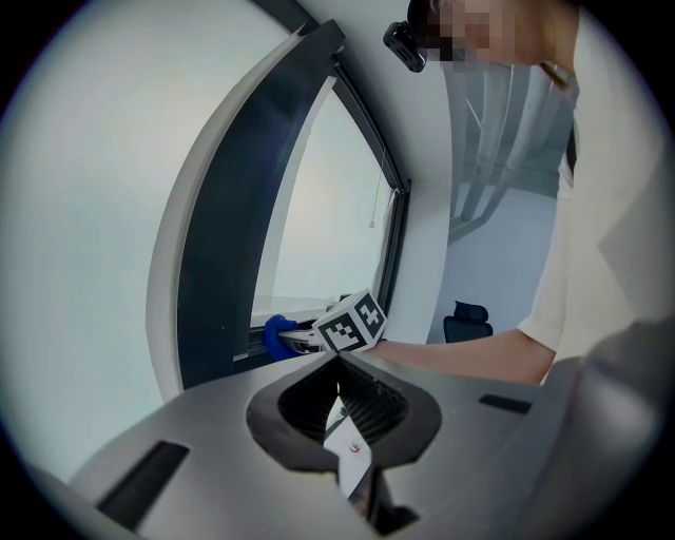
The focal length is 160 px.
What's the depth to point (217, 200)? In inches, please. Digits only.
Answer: 5.8
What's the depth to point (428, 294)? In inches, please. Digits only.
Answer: 32.2
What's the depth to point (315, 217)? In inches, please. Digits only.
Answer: 17.3
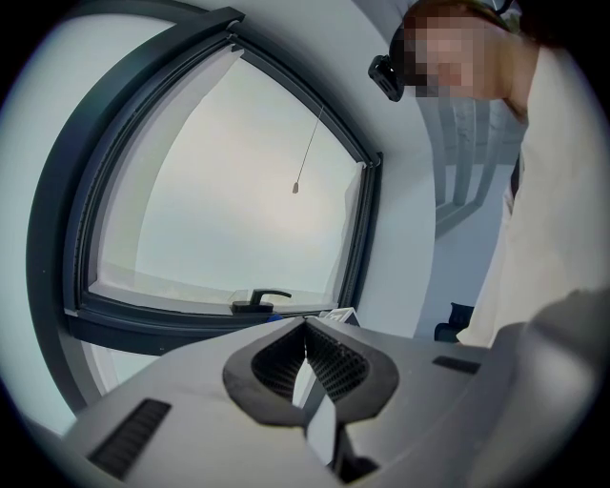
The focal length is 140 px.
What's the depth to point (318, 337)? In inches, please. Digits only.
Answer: 3.3
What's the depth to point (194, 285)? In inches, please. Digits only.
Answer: 11.1
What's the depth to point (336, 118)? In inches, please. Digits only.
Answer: 17.3
